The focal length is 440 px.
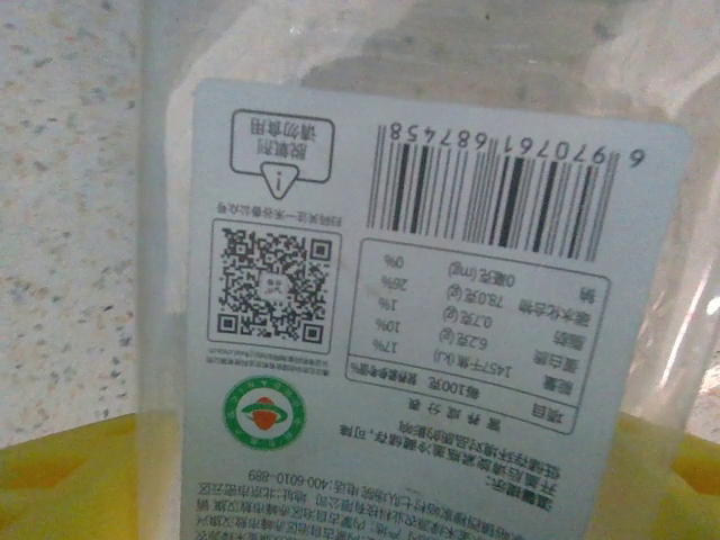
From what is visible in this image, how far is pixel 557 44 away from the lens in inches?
4.03

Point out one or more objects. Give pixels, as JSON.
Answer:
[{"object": "white-labelled clear bottle", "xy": [428, 281]}]

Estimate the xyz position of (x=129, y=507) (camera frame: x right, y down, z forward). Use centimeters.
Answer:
(-3.2, 3.3, 6.1)

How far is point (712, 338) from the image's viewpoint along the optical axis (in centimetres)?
10.9

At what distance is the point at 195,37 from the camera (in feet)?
0.378

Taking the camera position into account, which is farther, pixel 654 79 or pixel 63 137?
pixel 63 137

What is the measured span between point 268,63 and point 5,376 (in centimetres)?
13.5

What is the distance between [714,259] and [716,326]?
17mm

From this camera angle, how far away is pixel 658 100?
10.1 centimetres

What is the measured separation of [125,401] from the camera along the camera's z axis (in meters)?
0.140

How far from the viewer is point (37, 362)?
0.468 ft

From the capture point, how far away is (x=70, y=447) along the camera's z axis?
0.071 m

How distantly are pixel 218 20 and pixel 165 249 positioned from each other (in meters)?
0.064

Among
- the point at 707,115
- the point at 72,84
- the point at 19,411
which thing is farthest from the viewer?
the point at 19,411

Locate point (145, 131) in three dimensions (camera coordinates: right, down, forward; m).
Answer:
(-0.060, -0.039, 0.122)

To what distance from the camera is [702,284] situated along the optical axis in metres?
0.108

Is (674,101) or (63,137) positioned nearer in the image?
(674,101)

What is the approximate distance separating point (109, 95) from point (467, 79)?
98 millimetres
